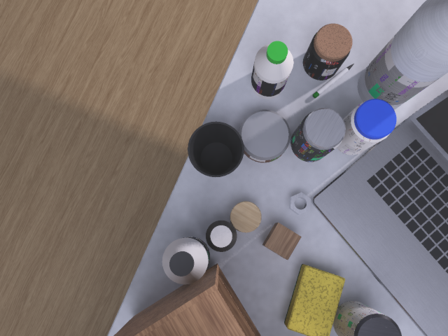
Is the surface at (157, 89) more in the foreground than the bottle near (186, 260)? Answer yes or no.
No
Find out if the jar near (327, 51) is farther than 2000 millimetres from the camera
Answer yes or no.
No
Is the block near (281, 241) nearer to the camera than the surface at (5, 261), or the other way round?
The block near (281, 241)
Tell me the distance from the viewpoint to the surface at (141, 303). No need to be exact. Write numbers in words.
Seven hundred twenty-five millimetres
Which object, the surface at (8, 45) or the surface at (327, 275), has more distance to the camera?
The surface at (8, 45)
